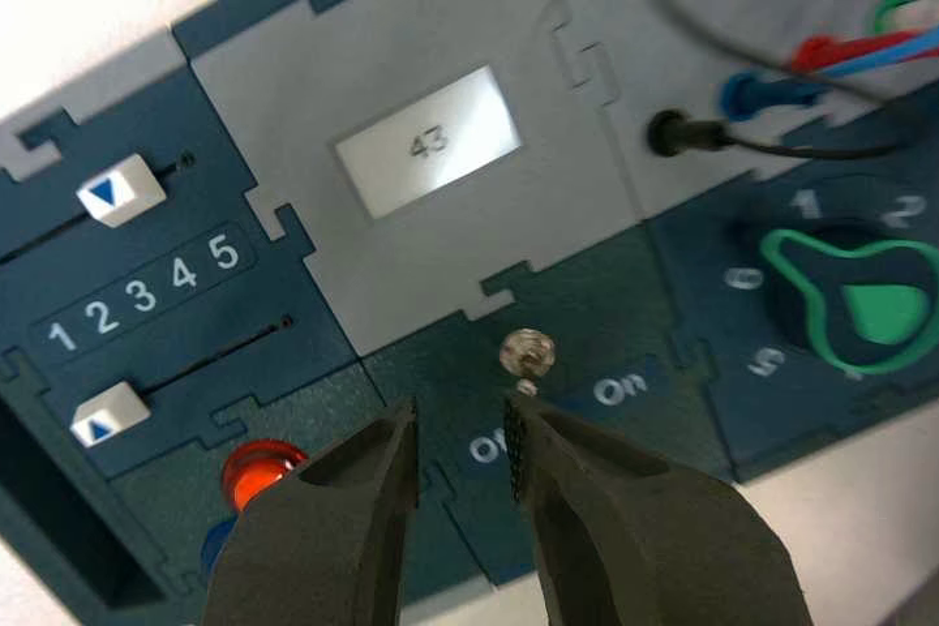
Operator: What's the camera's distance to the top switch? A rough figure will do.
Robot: about 15 cm
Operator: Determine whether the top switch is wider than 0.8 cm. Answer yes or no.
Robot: yes
